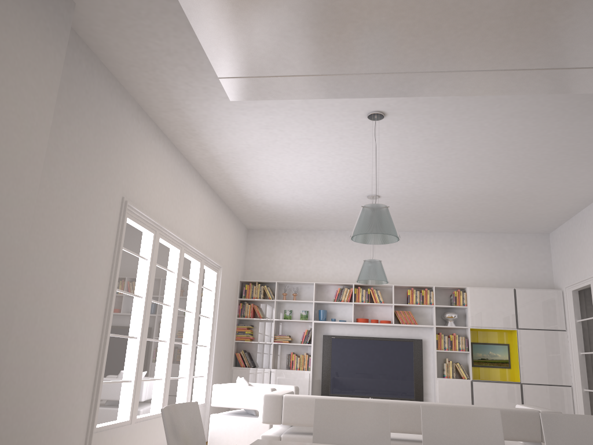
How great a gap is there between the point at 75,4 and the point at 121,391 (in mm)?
3401

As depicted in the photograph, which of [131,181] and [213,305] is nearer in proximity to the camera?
[131,181]

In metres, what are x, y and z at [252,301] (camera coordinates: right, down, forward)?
(-0.78, 1.57, 9.05)

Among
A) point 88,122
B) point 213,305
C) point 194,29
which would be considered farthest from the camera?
point 213,305

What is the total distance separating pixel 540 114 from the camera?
4847 millimetres

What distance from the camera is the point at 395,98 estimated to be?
4.69m

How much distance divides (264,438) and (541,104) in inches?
155

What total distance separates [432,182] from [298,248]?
3388 mm

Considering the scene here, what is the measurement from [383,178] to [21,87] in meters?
4.59

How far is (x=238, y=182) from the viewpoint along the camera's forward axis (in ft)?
23.5

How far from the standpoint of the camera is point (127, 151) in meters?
4.82

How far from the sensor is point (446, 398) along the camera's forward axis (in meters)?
8.04

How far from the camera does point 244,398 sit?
6096 millimetres

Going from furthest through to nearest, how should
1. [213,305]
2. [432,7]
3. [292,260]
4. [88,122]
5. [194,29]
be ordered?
[292,260] → [213,305] → [88,122] → [194,29] → [432,7]

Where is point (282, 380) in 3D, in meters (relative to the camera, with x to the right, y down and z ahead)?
(-0.23, 2.77, 8.45)

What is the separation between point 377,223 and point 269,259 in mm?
5154

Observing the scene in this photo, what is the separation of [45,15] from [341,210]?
553cm

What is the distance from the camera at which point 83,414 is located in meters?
4.11

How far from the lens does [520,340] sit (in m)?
8.15

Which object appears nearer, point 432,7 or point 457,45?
point 432,7

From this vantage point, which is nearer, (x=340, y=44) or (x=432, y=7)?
(x=432, y=7)

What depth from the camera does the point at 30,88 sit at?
316 cm

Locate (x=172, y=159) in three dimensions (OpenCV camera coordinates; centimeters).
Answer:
(-143, -61, 592)
